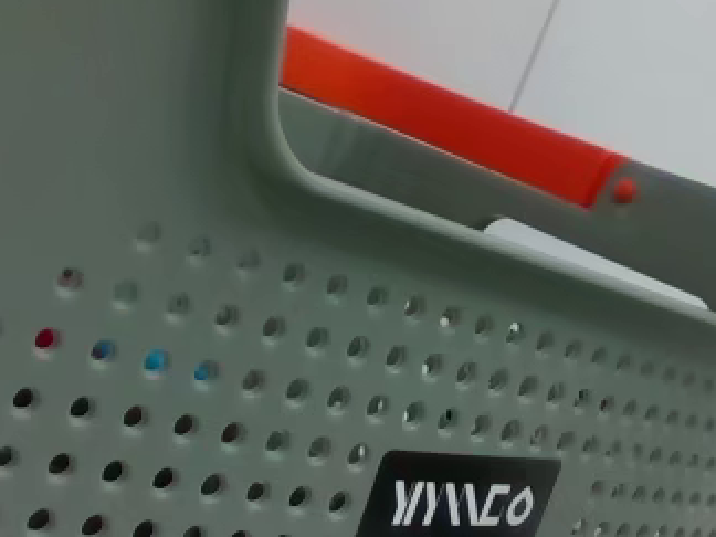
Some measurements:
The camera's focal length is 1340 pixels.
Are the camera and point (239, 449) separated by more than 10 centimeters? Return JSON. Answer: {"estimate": true}
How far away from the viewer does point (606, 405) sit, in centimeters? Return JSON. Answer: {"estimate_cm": 30.4}
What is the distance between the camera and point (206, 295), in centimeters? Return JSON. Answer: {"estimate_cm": 22.3}
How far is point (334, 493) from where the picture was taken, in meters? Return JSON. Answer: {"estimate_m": 0.256}
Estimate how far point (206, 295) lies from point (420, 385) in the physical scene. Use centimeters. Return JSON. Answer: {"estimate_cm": 5.7}
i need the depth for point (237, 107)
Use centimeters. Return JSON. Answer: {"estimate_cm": 21.0}
